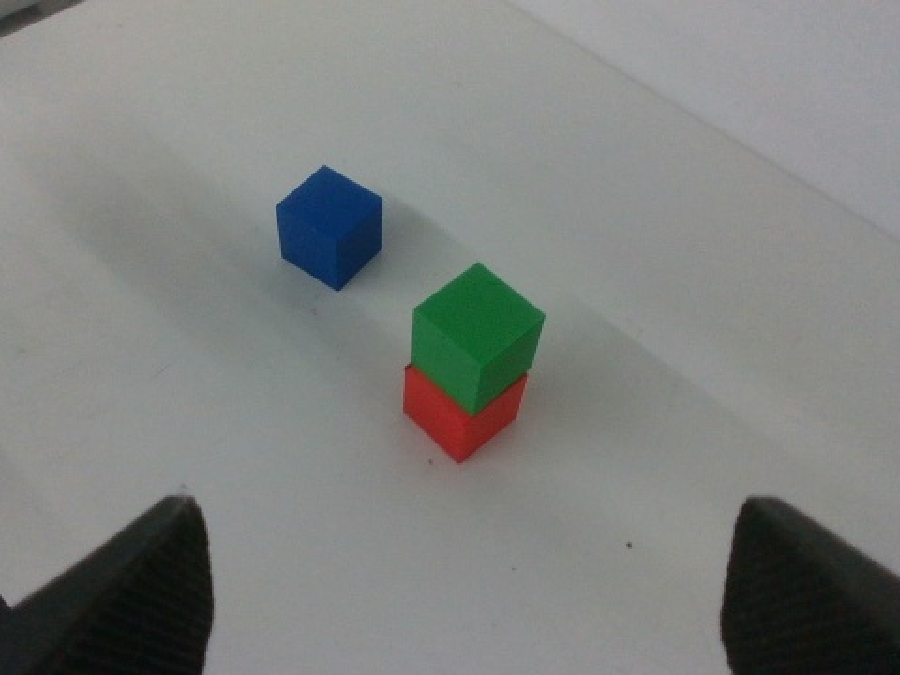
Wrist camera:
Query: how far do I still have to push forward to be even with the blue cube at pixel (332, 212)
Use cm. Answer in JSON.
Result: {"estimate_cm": 43.3}
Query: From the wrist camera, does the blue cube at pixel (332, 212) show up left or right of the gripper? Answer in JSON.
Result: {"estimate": "left"}
